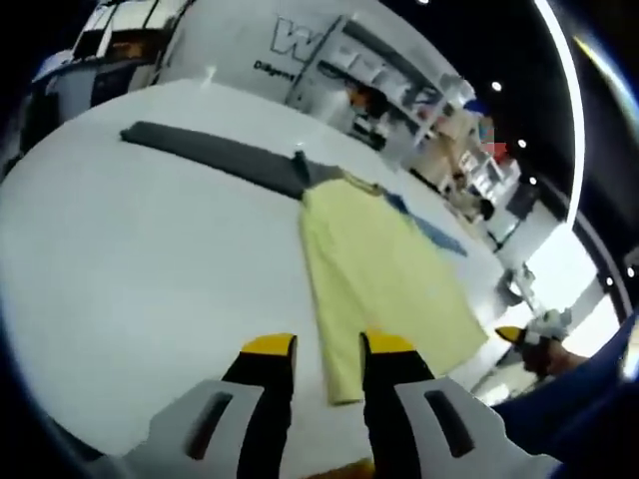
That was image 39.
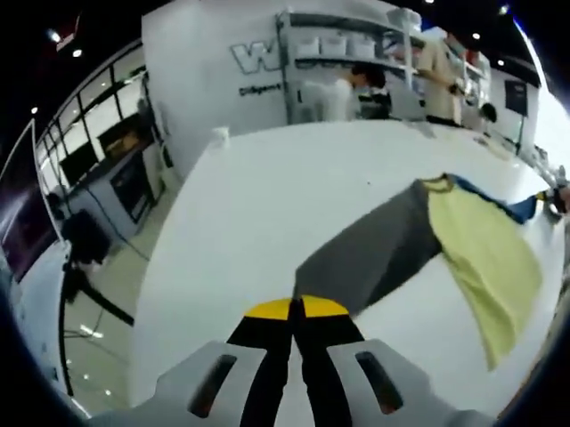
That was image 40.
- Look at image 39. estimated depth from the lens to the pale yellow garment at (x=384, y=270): 28cm
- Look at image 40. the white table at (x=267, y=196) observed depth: 41cm
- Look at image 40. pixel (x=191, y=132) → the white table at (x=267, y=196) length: 229cm
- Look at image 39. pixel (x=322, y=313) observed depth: 18cm
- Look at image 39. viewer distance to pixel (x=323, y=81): 214cm
